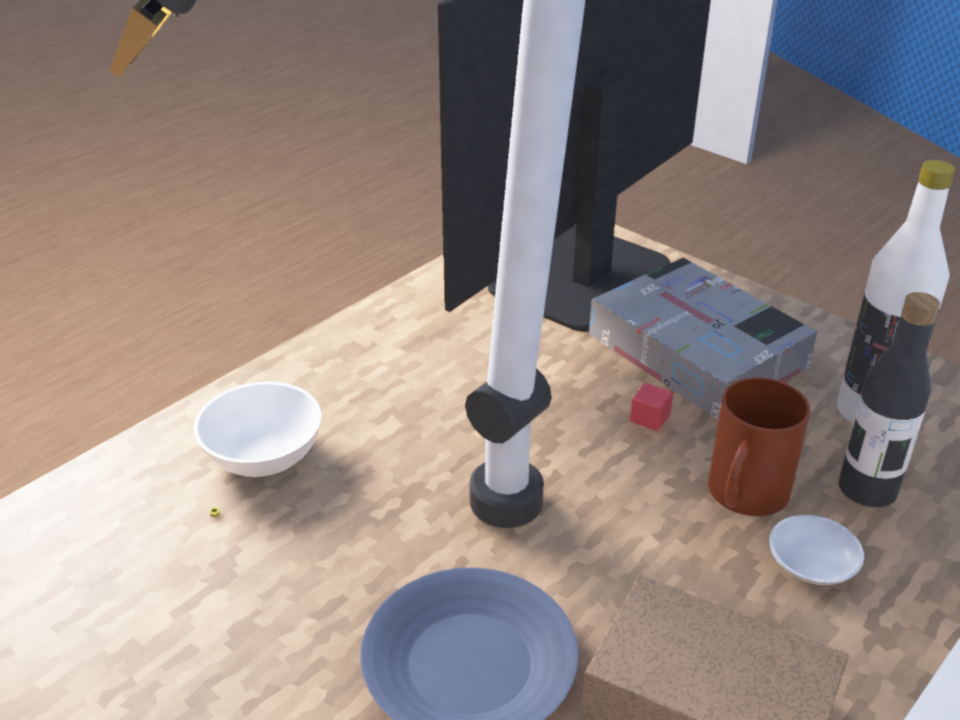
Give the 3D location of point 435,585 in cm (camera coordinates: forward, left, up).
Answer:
(98.7, 4.1, -20.6)

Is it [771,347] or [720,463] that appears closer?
[720,463]

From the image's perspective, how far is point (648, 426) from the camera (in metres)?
1.19

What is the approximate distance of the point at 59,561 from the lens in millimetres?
1034

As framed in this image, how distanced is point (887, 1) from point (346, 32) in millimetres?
2213

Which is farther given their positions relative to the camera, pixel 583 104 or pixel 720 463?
pixel 583 104

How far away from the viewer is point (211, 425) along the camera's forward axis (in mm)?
1151

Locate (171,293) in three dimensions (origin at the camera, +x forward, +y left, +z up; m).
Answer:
(3.019, 0.864, 0.186)

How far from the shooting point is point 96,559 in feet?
3.40

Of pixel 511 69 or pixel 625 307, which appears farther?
pixel 625 307

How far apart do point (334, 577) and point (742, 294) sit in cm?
61.5

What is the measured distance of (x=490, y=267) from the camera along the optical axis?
1.24 m

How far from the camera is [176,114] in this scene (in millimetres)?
3999

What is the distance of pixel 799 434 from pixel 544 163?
394mm

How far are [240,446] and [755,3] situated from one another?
108.84 inches

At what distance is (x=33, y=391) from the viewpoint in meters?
2.66

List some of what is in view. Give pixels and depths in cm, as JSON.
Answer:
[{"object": "bottle", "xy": [891, 409], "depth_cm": 102.2}, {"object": "box", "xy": [699, 332], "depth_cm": 124.9}]

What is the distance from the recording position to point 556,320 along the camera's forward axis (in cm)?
135.4
